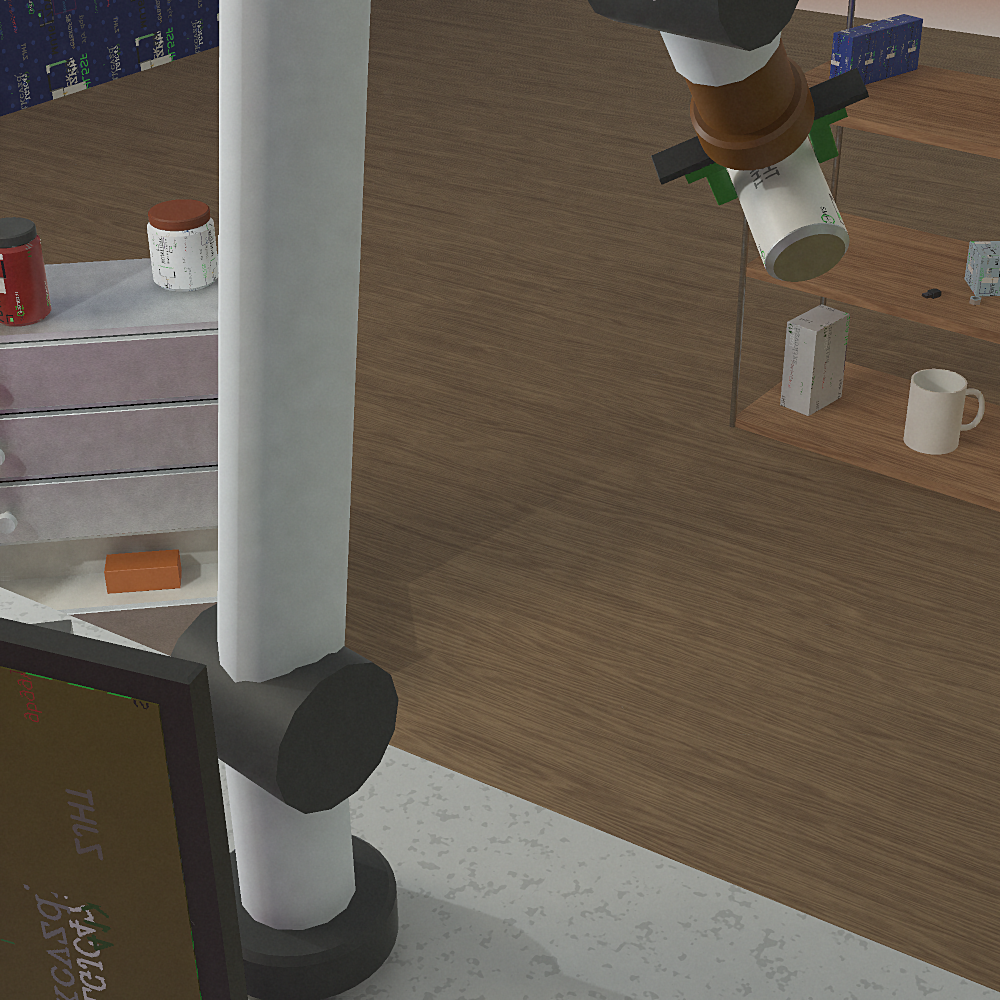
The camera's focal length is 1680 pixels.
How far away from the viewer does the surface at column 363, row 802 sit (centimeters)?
105 cm.
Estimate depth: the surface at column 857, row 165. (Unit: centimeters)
402 cm.
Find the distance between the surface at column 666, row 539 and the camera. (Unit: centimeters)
259 cm.
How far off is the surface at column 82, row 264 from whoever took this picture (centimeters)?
227 cm.
